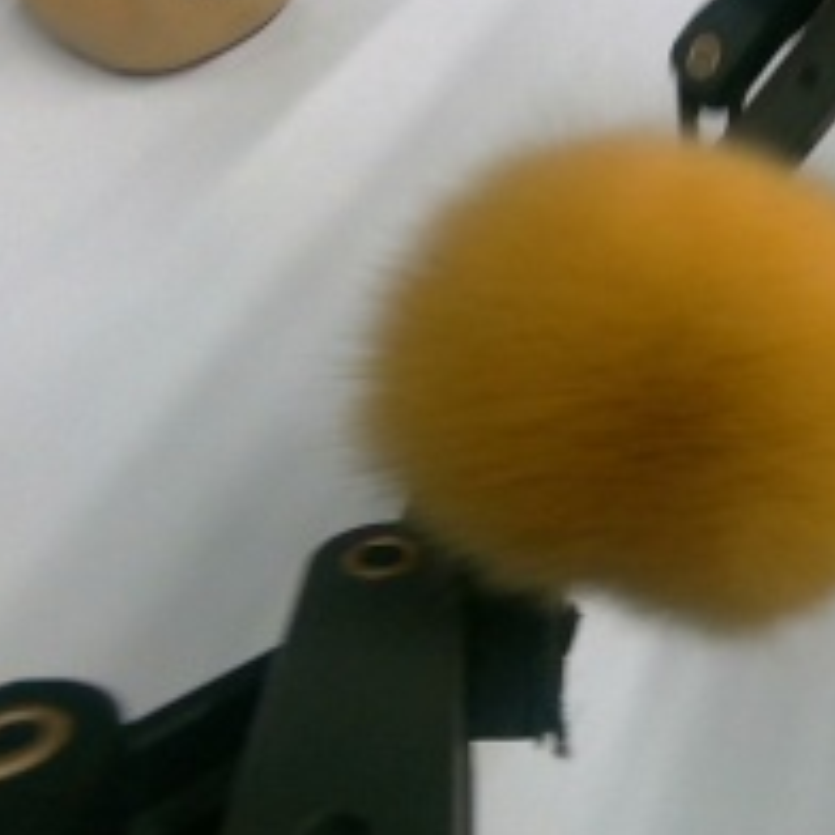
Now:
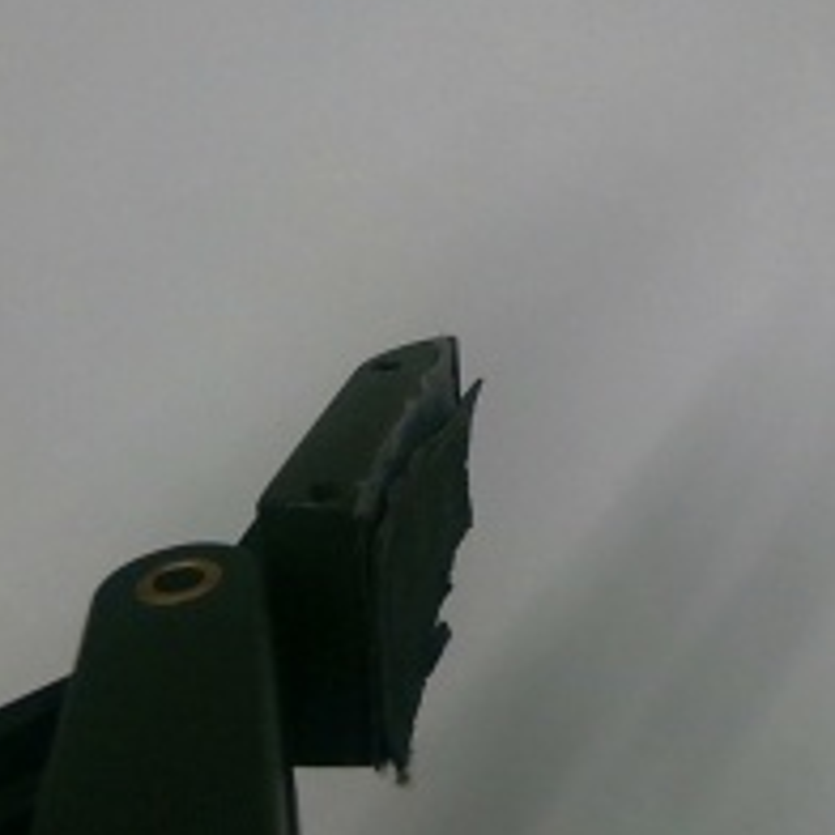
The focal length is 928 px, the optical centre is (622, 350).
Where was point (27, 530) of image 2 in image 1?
out of view
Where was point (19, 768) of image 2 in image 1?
on the gripper
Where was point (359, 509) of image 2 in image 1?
on the gripper
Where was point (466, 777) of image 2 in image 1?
out of view
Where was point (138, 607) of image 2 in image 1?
on the gripper
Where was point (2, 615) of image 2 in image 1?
out of view
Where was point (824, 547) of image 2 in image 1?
out of view
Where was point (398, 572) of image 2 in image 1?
on the gripper
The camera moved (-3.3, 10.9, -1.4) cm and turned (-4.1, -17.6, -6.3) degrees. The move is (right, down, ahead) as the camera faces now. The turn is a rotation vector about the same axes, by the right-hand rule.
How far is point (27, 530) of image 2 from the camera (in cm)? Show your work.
Match in image 1: out of view, so can't triangulate
Depth ≈ 18.2 cm
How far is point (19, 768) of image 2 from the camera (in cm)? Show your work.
Match in image 1: it moves with the camera, so can't triangulate
Depth ≈ 6.4 cm
